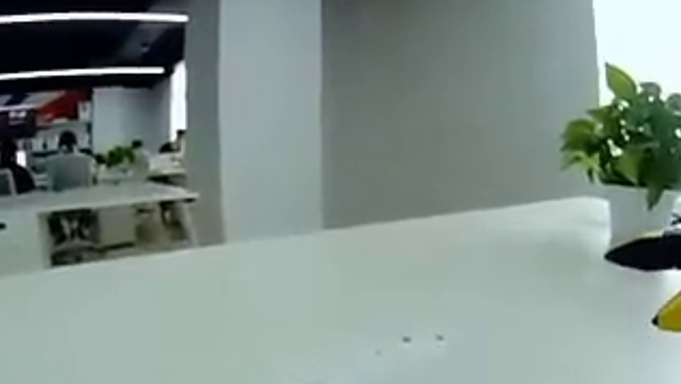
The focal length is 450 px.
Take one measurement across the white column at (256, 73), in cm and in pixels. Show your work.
Real size ≈ 93.0 cm
Edge pixels: (188, 73), (320, 73)
Apparent size = 320 − 188 = 132 px
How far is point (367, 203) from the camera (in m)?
3.471
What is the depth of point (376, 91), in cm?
325.8
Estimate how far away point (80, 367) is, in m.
0.334
